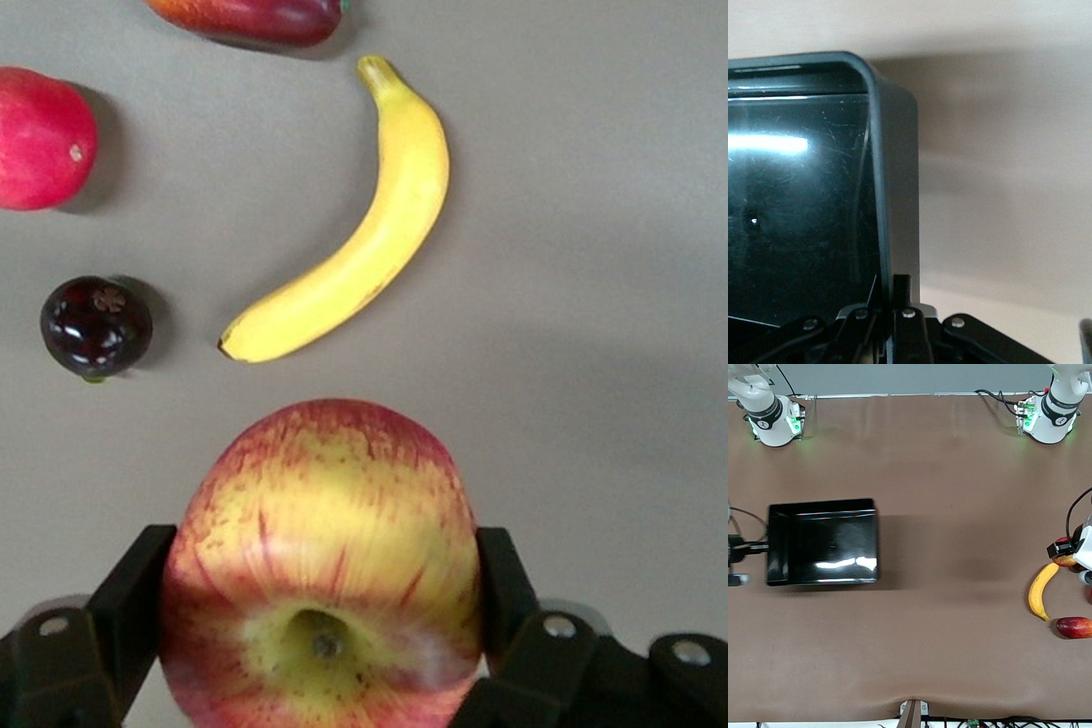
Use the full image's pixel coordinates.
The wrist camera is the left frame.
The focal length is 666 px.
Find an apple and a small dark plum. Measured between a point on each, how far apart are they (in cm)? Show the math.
Apple: pixel (319, 538), depth ≈ 12.4 cm
Small dark plum: pixel (96, 326), depth ≈ 37.1 cm
Difference across the image ≈ 14.8 cm
Depth difference = 37.1 - 12.4 = 24.7 cm
Distance = √(difference across the image² + depth difference²) = √(14.8² + 24.7²) = 28.8 cm
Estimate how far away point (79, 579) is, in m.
0.477
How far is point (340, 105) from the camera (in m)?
0.382
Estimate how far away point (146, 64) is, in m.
0.383
